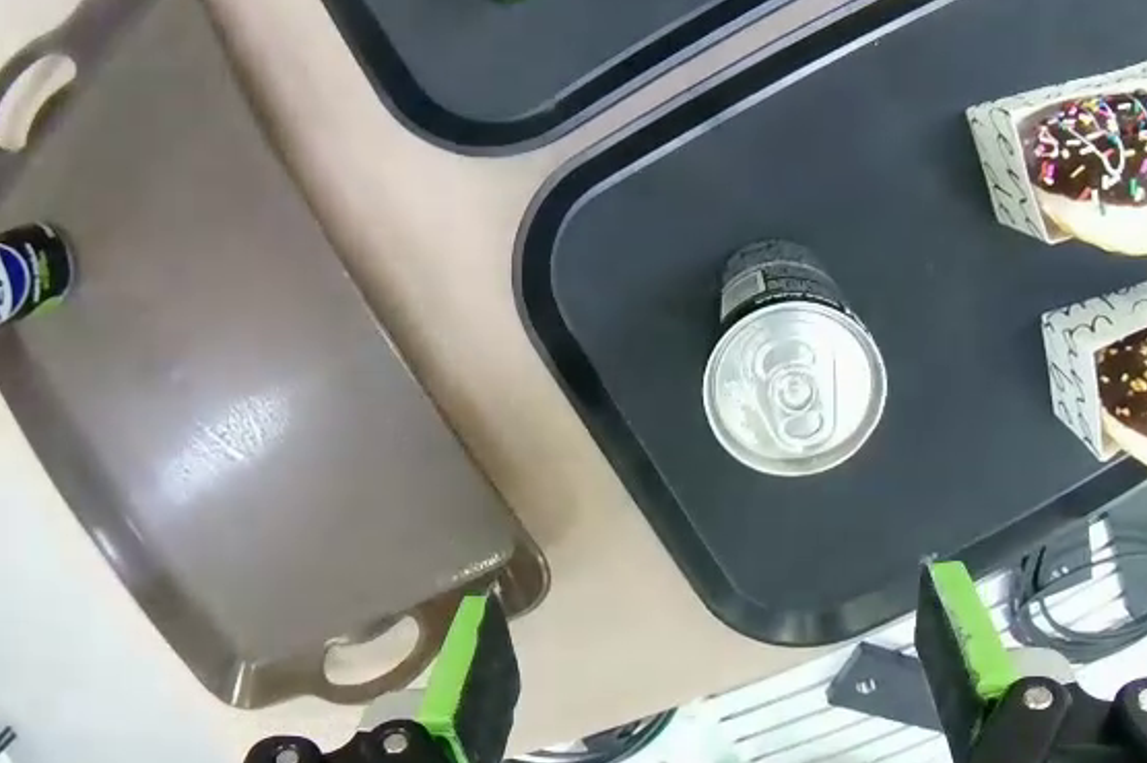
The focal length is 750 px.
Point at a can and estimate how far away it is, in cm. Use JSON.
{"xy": [793, 374], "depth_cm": 20.5}
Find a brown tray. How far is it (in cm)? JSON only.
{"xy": [215, 403], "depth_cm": 35.9}
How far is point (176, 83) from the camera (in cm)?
30.1
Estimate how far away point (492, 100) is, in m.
0.299
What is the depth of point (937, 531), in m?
0.352
